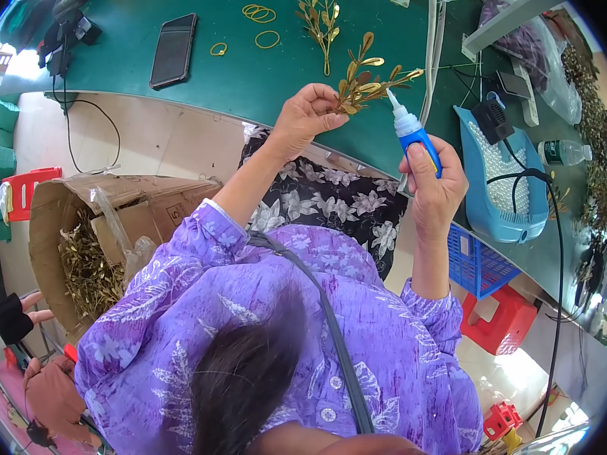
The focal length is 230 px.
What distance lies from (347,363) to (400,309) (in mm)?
96

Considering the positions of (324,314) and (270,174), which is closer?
(324,314)

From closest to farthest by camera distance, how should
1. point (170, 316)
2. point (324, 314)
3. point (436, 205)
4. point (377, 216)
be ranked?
point (170, 316)
point (436, 205)
point (324, 314)
point (377, 216)

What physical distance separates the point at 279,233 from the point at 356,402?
1.028ft

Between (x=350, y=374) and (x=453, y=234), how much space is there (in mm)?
1037

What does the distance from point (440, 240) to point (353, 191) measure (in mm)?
441

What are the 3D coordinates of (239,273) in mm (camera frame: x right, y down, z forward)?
(-58, 42, 204)

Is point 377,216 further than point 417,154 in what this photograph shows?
Yes

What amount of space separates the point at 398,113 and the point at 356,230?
0.344 metres

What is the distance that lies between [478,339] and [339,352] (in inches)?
59.73

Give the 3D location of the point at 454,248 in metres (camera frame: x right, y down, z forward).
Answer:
(0.739, 0.099, 0.964)

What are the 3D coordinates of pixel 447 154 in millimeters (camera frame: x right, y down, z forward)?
(141, -71, 188)

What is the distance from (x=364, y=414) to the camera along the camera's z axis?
0.448 ft

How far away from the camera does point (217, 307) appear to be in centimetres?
17.8

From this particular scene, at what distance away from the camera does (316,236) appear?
400 mm

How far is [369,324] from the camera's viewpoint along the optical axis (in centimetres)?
22.8

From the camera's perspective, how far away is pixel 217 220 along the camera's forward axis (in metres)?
0.288

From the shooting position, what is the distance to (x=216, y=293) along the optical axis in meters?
0.184

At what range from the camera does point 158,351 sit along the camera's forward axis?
12.9 centimetres

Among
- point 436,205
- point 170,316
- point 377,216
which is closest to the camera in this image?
point 170,316

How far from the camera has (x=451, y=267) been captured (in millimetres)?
1030

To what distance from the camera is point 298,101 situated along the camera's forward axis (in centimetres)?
26.5

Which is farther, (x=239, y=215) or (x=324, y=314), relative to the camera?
(x=239, y=215)
